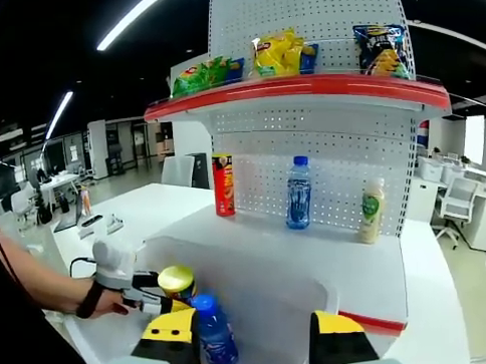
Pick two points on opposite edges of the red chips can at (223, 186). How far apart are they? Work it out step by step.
Physical size ≈ 20.8 cm
Edges: (221, 154), (226, 216)
Size in the image = √((226 − 221)² + (216 − 154)²) = 62 px
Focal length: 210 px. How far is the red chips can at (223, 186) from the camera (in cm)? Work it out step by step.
Distance = focal length × physical size / size in the image = 210 × 20.8 / 62 = 70.5 cm
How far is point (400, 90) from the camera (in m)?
0.21
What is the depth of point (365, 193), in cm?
48.7
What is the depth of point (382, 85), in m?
0.22
